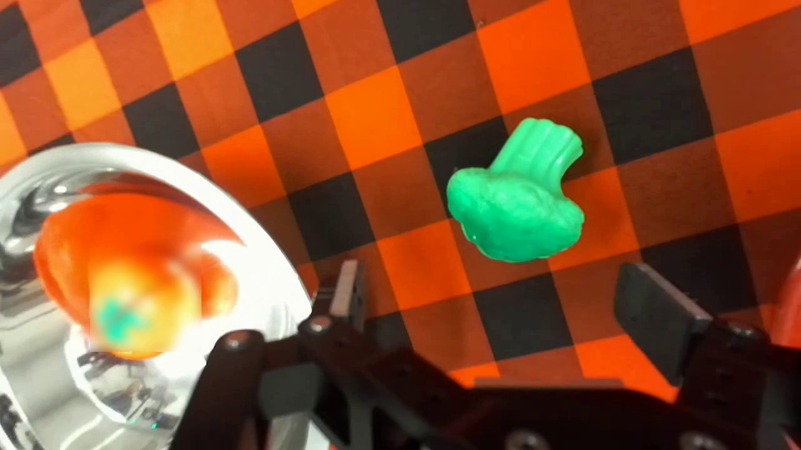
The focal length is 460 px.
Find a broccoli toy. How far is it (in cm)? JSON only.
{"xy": [521, 220], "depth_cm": 17.6}
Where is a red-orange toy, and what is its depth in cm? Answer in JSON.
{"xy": [121, 255], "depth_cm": 25.1}
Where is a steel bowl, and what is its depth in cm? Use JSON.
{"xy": [37, 183], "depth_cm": 20.1}
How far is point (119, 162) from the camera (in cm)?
18.2
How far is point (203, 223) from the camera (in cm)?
25.6
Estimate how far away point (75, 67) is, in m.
0.267
